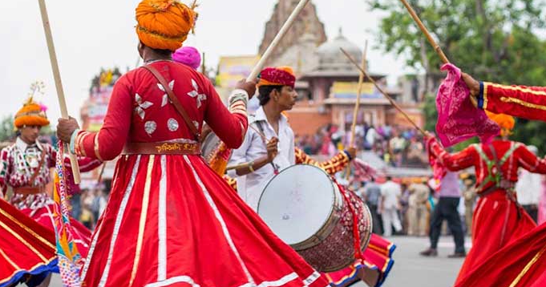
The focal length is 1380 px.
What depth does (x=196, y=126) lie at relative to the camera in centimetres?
665

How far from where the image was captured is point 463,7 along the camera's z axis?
163 ft

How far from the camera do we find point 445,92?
7010 millimetres

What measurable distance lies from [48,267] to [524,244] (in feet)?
10.0

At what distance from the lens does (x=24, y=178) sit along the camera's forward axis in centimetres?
1115

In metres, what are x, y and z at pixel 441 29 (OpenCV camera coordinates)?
(6.02, -4.08, 49.56)

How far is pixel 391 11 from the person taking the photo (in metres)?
50.8

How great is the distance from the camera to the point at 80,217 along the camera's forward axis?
115 ft

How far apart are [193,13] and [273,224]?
246 cm

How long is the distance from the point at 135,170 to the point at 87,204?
113 ft

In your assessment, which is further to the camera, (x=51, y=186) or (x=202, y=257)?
(x=51, y=186)

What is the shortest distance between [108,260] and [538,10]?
148 feet

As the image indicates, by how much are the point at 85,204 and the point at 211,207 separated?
34.9 m

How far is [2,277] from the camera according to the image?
26.3 feet

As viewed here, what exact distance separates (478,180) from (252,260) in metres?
5.40

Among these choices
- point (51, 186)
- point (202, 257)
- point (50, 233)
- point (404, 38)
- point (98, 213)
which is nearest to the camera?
point (202, 257)

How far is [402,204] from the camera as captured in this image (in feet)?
129

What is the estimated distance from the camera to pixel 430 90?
5708 centimetres

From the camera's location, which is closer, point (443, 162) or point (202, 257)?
point (202, 257)

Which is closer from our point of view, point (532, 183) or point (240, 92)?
point (240, 92)

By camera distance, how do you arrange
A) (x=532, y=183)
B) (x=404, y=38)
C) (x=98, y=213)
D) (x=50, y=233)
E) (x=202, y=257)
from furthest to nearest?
(x=404, y=38) → (x=98, y=213) → (x=532, y=183) → (x=50, y=233) → (x=202, y=257)

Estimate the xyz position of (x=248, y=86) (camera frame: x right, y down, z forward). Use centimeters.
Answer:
(-13, -31, 746)

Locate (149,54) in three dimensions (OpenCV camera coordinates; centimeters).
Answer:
(-60, -43, 673)
